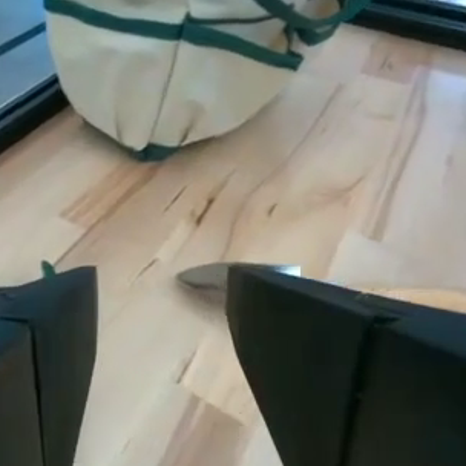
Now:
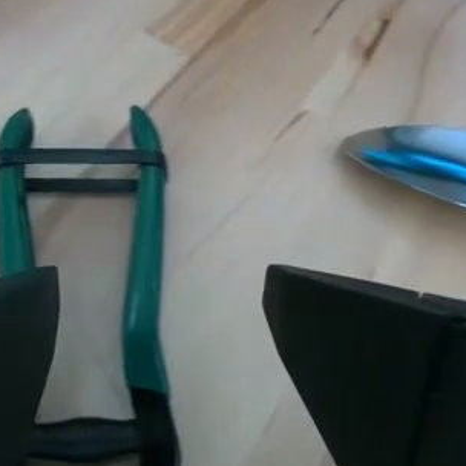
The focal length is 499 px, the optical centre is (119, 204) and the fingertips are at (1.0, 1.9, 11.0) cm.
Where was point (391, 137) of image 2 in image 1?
[206, 270]
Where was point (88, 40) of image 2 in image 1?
[21, 223]
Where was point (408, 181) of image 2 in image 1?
[219, 297]
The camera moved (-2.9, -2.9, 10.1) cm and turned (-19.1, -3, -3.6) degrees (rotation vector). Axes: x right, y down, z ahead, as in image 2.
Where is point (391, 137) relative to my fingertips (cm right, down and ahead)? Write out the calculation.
Same point in image 1: (206, 270)
Lens distortion: small
Without the rotation = (206, 270) rotated by (19.1, 3, 3.6) degrees = (235, 108)
Shift in x = 235 - 391 = -156 px
Pixels from centre = 235 - 119 = 116 px
Depth = (focal length · move right - pixels from centre · move ahead) / shift = (499 · (-2.9) - 116 · 10.1) / (-156) = (-1447.1 - 1171.6) / (-156) = -2618.7 / (-156) = 16.8 cm
Right of the camera = (x - centre x) · depth / focal length = (391 - 119) · 16.8 / 499 = 9.2 cm
Down from the camera = (y - centre y) · depth / focal length = (137 - 204) · 16.8 / 499 = -2.3 cm
From the fingertips = (right, down, depth) - fingertips = (9.2, -2.3, 16.8) - (1.0, 1.9, 11.0) = (8.2, -4.2, 5.8) cm
Would closing now pinch that exact spot? no
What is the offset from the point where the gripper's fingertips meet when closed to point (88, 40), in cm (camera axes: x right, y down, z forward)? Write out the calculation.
Same point in image 1: (21, 223)
Lens distortion: small
Without the rotation = (21, 223) rotated by (19.1, 3, 3.6) degrees = (49, 47)
Shift in x = 49 - 88 = -39 px
Pixels from centre = 49 - 119 = -70 px
Depth = (focal length · move right - pixels from centre · move ahead) / shift = (499 · (-2.9) - (-70) · 10.1) / (-39) = (-1447.1 - (-707)) / (-39) = -740.1 / (-39) = 19.0 cm
Right of the camera = (x - centre x) · depth / focal length = (88 - 119) · 19.0 / 499 = -1.2 cm
Down from the camera = (y - centre y) · depth / focal length = (40 - 204) · 19.0 / 499 = -6.2 cm
From the fingertips = (right, down, depth) - fingertips = (-1.2, -6.2, 19.0) - (1.0, 1.9, 11.0) = (-2.2, -8.1, 8.0) cm
Would closing now pinch that exact spot? no
